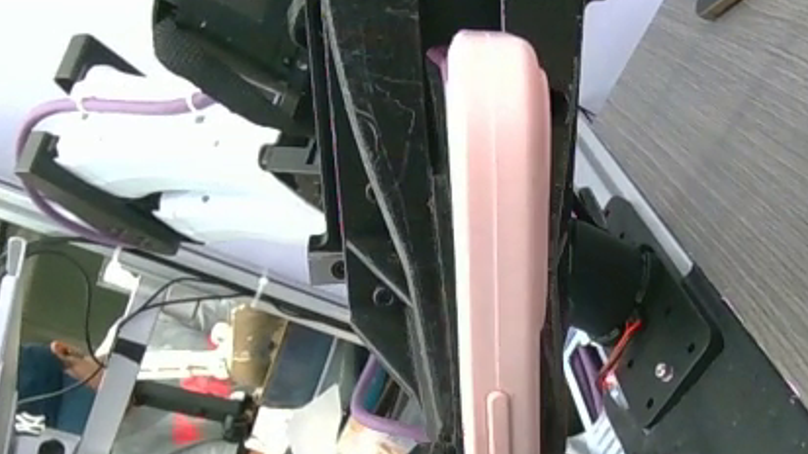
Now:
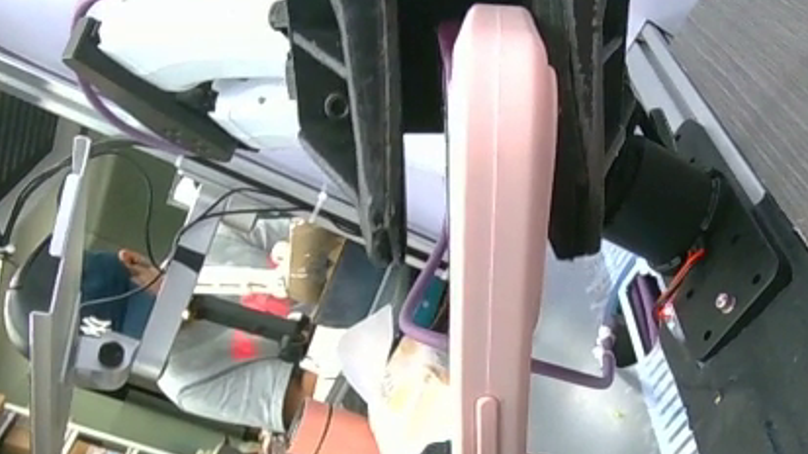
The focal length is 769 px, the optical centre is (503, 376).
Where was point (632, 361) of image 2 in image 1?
[581, 429]
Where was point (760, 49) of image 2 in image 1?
[676, 130]
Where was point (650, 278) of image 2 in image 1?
[591, 349]
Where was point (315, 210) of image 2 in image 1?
[257, 295]
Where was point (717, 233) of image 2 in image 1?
[651, 306]
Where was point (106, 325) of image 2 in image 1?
[40, 420]
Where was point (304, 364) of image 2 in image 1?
[249, 444]
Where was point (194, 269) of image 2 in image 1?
[136, 360]
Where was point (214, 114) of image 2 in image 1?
[158, 213]
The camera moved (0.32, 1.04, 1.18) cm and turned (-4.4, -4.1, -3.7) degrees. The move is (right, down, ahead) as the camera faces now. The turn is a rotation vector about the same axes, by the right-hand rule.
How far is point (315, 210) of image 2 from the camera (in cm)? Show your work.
Same point in image 1: (257, 295)
Lens distortion: small
With the camera's turn undone = (257, 295) rotated by (4.4, 4.1, 3.7) degrees = (321, 223)
Parallax in y = 223 − 210 = 13 px
Pixels from centre = 223 − 376 = -153 px
Depth = (focal length × move down − pixels from centre × move ahead) / parallax = (769 × 1.04 − (-153) × 1.18) / 13 = (799.76 − (-180.54)) / 13 = 980.3 / 13 = 75.4 cm
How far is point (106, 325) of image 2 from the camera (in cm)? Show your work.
Same point in image 1: (40, 420)
Lens distortion: small
With the camera's turn undone = (40, 420) rotated by (4.4, 4.1, 3.7) degrees = (112, 333)
Parallax in y = 333 − 325 = 8 px, too small to triangulate
Depth by eye ≈ 74.5 cm
